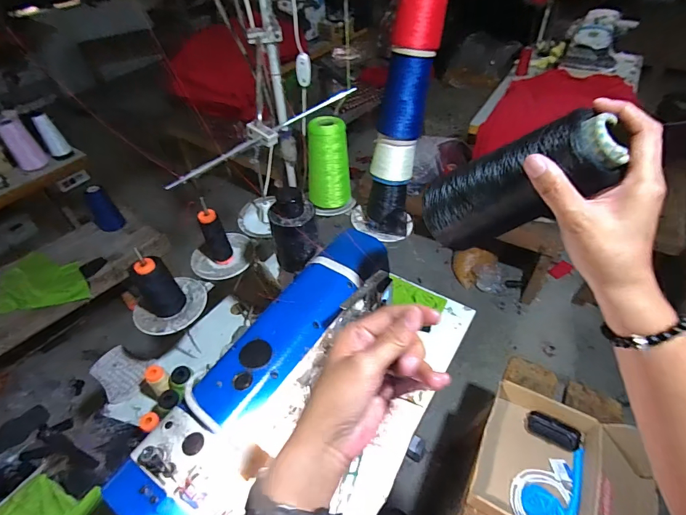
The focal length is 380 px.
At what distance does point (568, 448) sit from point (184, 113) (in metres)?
2.367

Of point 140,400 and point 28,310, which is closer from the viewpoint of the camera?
point 140,400

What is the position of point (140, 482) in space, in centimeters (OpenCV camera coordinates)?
(-20.7, 23.0, 38.6)

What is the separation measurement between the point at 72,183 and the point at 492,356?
1.828 m

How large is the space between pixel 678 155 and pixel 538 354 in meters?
1.091

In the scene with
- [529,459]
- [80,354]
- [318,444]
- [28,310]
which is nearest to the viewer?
[318,444]

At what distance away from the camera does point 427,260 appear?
1942 mm

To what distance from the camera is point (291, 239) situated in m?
0.581

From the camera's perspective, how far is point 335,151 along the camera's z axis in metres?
0.719

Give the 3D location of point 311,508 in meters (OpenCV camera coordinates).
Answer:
(-0.021, 0.172, 0.259)

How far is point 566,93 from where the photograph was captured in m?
1.554

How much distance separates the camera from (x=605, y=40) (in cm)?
155.7

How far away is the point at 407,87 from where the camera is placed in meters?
0.606

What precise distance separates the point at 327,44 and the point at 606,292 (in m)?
2.510

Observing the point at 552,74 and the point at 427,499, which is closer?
the point at 427,499

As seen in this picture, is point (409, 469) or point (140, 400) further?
point (409, 469)

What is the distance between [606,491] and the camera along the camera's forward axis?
2.466ft

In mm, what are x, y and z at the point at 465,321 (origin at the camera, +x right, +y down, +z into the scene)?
(283, 148, 868)

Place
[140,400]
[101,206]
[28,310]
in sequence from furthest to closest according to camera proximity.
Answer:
[101,206]
[28,310]
[140,400]

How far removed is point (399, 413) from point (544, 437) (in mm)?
392

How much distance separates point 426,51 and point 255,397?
1.806 feet

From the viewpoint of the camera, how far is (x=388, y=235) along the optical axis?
741 mm

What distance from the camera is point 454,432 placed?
1432mm
